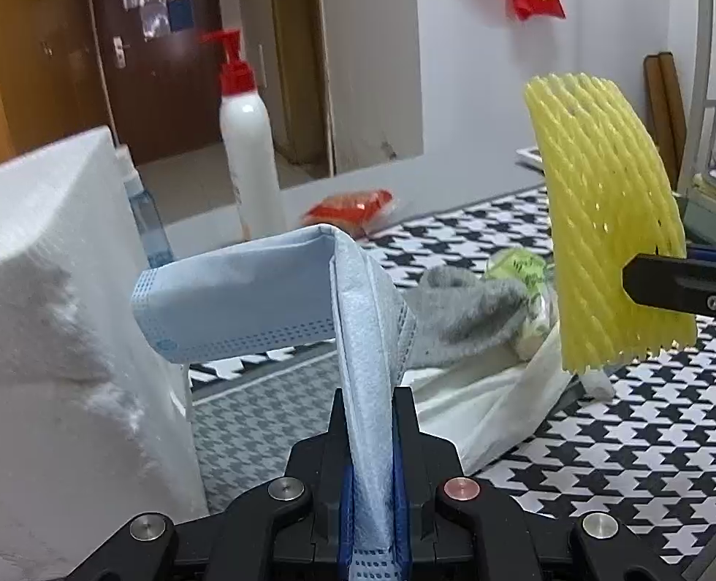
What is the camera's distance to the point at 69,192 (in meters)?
0.12

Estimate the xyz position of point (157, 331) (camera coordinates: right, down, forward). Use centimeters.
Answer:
(-6.9, 1.4, 14.5)

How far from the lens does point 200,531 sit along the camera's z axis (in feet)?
0.23

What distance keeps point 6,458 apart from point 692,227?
0.53 metres

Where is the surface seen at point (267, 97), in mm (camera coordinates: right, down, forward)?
(-660, -1381, 2974)

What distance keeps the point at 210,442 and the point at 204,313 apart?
0.13 m

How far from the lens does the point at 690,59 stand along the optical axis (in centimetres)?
159.9

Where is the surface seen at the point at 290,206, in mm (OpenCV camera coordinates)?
(-73, -91, 478)

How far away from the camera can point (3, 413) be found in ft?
0.34

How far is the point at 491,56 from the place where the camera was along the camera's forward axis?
1339 millimetres

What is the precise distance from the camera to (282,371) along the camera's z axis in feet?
0.90

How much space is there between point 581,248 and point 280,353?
201mm

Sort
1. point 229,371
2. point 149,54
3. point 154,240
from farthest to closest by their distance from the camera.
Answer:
point 149,54
point 154,240
point 229,371

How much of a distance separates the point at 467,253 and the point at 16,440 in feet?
1.12

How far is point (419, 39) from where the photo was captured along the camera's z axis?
1.23m

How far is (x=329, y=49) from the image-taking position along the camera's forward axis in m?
1.82

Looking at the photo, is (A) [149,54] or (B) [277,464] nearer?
(B) [277,464]

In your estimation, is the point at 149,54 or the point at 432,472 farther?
the point at 149,54

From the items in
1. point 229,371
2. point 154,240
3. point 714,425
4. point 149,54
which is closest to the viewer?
point 714,425

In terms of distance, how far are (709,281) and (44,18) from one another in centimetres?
220.5

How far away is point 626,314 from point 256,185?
272 millimetres

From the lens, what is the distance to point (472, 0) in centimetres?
120.3

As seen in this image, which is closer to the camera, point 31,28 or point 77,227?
point 77,227
